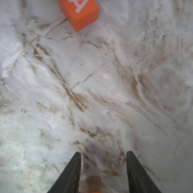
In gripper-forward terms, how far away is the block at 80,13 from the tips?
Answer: The gripper's remaining advance to be level with the block at 80,13 is 6.6 centimetres.
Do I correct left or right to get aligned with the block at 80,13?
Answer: Relative to my fingers, the block at 80,13 is on my left.
